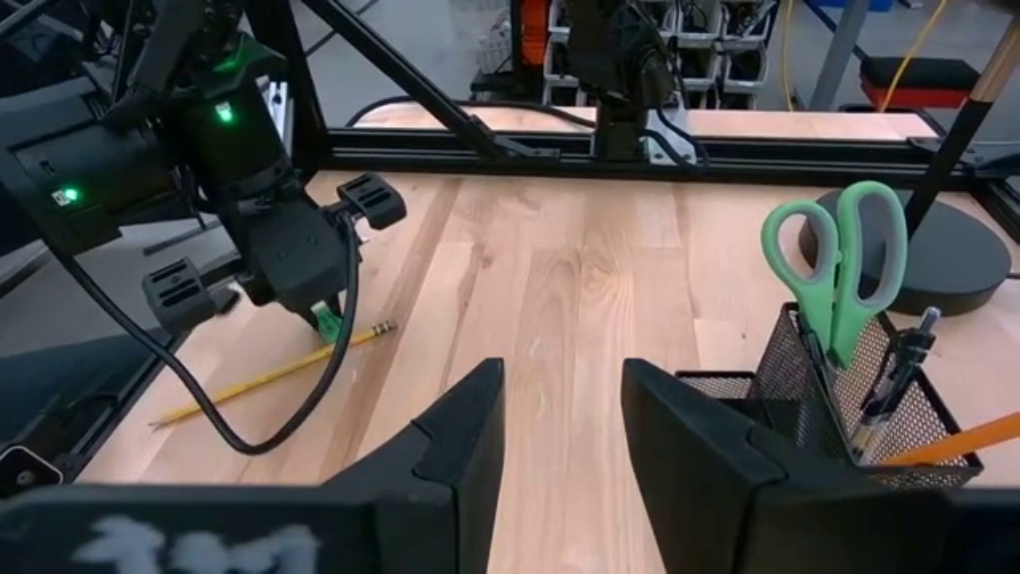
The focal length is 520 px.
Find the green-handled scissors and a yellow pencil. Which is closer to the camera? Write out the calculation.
Green-handled scissors: pixel (837, 313), depth ≈ 27.7 cm
Yellow pencil: pixel (384, 327), depth ≈ 42.6 cm
Compare the depths: 27.7 < 42.6
Closer: green-handled scissors
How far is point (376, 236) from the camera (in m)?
0.519
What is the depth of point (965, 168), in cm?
51.7
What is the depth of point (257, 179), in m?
0.302
